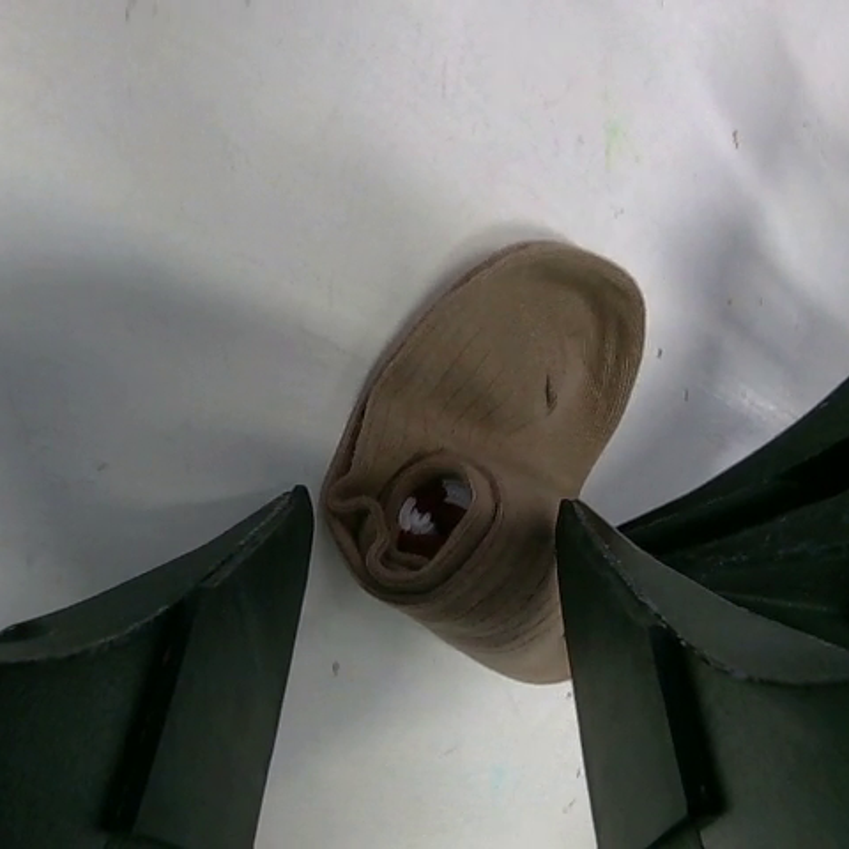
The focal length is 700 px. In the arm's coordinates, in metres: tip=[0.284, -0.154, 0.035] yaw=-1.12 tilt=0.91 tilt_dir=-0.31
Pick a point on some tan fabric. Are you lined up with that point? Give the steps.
Tan fabric: at (501, 393)
Going straight down, the gripper lands at: (392, 492)
Error right in the picture ≈ 0.037 m
Error up in the picture ≈ 0.017 m
Picture right, in the arm's axes = (cos(yaw), sin(yaw)) = (cos(-1.12), sin(-1.12)) = (0.436, -0.900)
Picture up, in the arm's axes = (-sin(yaw), cos(yaw)) = (0.900, 0.436)
Move = error right × picture right + error up × picture up = 0.037 × (0.436, -0.900) + 0.017 × (0.900, 0.436) = (0.031, -0.026) m
Target = tip + move = (0.284, -0.154) + (0.031, -0.026) = (0.315, -0.180) m
Length of the move = √(0.031² + (-0.026)²) = 0.040 m
Lined up (within 0.02 m)? 0.040 ≥ 0.02, so no
